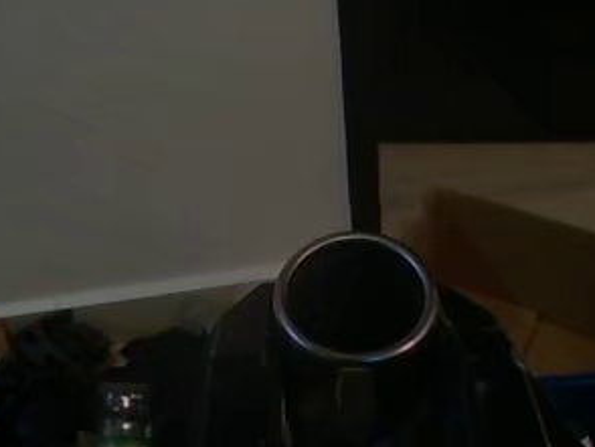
closest to lens, pixel <450, 219> or pixel <251, 308>: Pixel <251, 308>
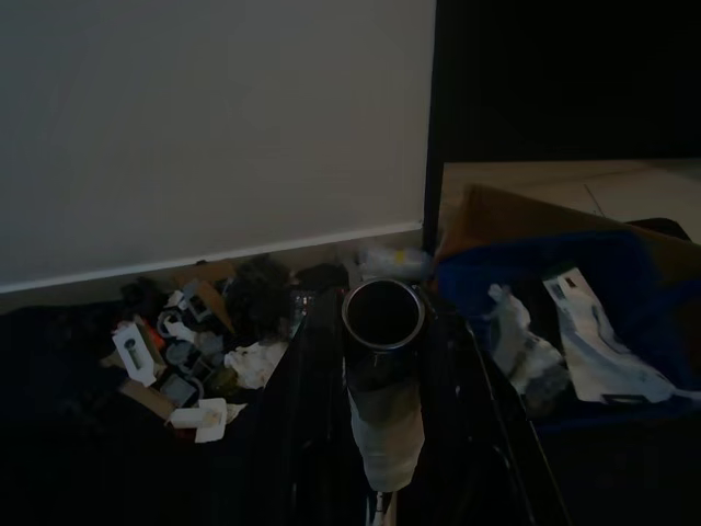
closest to lens, pixel <431, 36> or pixel <159, 230>: Pixel <431, 36>
